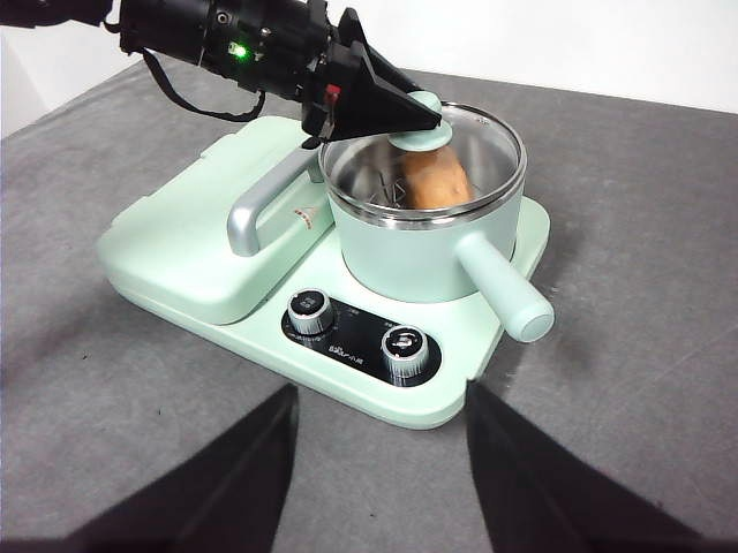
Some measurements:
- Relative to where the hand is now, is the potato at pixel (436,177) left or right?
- right
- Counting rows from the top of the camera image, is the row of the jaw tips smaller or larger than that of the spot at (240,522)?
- smaller
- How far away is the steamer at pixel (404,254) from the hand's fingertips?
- roughly 254 mm
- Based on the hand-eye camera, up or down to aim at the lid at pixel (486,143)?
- up
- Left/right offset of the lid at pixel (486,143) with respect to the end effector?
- right 86 mm
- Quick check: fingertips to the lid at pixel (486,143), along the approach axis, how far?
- roughly 321 mm
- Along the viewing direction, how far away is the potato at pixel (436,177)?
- roughly 395 mm
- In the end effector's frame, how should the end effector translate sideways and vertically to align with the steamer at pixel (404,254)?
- right 18 mm, down 49 mm
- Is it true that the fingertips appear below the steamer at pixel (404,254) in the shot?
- yes
